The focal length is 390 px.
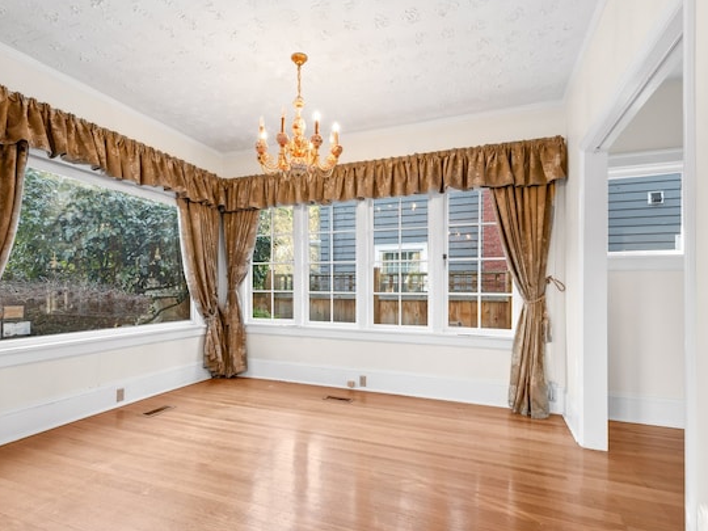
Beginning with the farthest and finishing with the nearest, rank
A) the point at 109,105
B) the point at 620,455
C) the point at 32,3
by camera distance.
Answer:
1. the point at 109,105
2. the point at 620,455
3. the point at 32,3

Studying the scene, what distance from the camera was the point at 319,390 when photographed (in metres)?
4.31

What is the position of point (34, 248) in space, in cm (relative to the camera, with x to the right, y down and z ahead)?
(-258, -14, 302)

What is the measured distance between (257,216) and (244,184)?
1.42 feet

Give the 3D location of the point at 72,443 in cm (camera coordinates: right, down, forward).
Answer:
(-207, 131, 276)

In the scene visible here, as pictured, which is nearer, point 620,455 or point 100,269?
point 620,455

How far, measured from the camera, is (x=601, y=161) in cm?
297

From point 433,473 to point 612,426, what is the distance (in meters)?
1.86

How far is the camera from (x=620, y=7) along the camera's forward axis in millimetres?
2131

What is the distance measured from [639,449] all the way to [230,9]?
13.3 feet

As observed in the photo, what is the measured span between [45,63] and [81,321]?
2119 millimetres

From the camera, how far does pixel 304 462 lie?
2.59 m

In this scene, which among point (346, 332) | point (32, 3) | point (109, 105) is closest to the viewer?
point (32, 3)

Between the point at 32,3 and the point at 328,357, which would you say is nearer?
the point at 32,3

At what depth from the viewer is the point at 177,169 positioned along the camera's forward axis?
4.11 metres

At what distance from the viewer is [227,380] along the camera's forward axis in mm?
4601

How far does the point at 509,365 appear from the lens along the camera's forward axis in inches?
151

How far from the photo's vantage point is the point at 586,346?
294 cm

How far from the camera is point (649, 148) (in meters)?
3.45

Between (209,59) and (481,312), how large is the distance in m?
3.32

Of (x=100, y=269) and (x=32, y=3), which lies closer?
(x=32, y=3)

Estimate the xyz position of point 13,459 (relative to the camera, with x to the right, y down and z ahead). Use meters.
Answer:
(-2.28, 1.30, 2.49)

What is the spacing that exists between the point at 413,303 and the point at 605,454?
203cm
